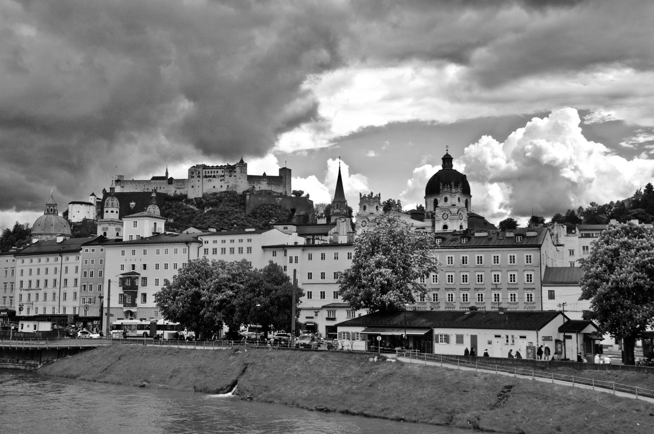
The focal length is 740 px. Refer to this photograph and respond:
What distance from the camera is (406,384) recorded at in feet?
177

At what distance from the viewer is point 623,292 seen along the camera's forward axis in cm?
5597

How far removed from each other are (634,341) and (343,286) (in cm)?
2995

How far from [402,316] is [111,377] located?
29.0 metres

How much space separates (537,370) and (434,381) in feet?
24.2

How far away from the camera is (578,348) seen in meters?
61.2

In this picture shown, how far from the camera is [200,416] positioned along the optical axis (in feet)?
168

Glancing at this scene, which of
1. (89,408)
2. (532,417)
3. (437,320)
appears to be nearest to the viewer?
(532,417)

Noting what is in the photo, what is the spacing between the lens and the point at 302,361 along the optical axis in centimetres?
6353

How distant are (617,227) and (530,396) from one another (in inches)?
778

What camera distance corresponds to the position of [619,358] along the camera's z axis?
65375 mm

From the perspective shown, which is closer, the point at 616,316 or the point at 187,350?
the point at 616,316

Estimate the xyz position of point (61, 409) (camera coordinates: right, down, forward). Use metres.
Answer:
(-19.42, 14.09, 54.12)

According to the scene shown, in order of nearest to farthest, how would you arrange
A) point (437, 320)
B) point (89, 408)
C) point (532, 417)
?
point (532, 417) < point (89, 408) < point (437, 320)

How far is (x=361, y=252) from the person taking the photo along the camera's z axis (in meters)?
77.1

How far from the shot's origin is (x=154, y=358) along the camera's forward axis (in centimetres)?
7444

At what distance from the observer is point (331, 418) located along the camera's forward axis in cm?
5106

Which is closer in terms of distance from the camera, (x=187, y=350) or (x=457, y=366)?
(x=457, y=366)

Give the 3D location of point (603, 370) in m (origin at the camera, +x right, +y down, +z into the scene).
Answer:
(19.02, 10.59, 50.94)

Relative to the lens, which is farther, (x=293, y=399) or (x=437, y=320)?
(x=437, y=320)

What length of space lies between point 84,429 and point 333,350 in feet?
80.5

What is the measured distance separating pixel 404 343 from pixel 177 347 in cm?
2471

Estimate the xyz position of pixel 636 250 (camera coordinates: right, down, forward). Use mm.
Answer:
(23939, 2585, 57250)
